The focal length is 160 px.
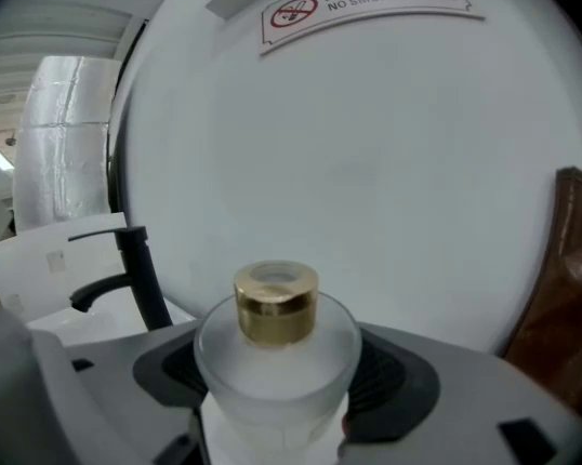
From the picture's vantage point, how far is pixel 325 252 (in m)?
0.15

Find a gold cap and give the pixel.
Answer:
(275, 303)

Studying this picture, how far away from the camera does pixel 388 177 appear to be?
0.11 meters

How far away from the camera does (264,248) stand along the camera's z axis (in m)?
0.18

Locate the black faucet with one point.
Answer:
(133,275)

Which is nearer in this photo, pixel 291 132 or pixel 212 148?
pixel 291 132

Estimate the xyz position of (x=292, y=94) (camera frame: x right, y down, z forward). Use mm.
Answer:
(4, -136, 135)

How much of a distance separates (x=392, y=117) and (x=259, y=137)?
0.13 metres

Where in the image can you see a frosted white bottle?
(275, 383)

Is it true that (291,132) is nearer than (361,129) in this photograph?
No

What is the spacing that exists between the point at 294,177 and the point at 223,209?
0.11m

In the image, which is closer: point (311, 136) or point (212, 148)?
point (311, 136)

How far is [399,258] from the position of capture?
0.12 meters

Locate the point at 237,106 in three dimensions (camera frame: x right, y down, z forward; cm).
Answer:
(-6.2, -15.6, 16.7)

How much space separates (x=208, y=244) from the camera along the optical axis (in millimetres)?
229

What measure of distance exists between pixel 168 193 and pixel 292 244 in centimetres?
28.7

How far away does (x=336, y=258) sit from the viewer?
0.14 m

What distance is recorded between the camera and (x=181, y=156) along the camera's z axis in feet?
0.78

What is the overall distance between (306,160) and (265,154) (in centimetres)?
4.7

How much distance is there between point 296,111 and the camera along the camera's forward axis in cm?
13.7
